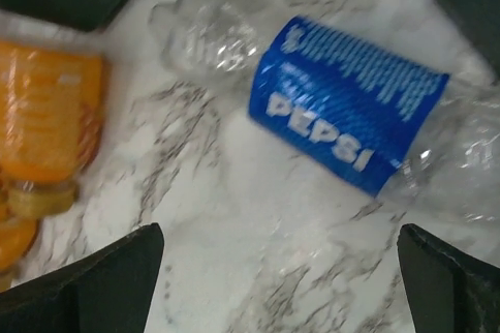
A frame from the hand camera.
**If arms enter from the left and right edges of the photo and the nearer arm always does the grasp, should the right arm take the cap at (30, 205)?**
no

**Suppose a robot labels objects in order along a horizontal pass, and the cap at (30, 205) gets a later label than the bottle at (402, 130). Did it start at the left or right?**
right

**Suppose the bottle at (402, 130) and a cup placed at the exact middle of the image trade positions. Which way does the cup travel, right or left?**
right

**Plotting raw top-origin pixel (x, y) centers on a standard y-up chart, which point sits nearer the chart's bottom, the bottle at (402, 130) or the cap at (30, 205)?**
the bottle

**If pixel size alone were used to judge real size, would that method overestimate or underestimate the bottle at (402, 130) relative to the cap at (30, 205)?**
overestimate

